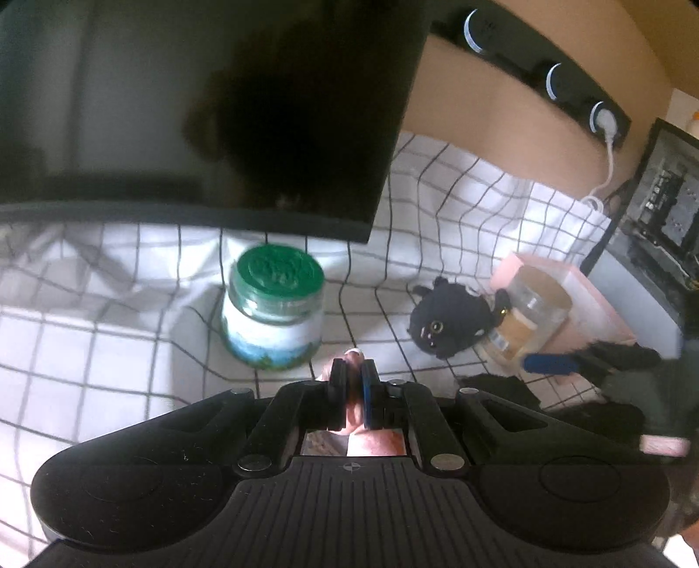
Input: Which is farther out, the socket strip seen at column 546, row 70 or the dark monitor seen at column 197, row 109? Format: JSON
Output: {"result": "socket strip"}
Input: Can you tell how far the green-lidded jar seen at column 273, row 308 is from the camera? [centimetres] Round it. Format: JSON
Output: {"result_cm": 20}
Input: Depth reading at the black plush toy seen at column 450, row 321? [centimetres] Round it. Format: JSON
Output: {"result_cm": 27}
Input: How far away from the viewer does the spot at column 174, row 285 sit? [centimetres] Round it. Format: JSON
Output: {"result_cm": 26}
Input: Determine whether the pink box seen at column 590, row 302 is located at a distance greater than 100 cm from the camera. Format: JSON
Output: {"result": false}
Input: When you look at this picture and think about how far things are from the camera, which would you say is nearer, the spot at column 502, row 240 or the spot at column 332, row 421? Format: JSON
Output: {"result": "spot at column 332, row 421"}
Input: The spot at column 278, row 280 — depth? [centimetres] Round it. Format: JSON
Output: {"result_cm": 21}
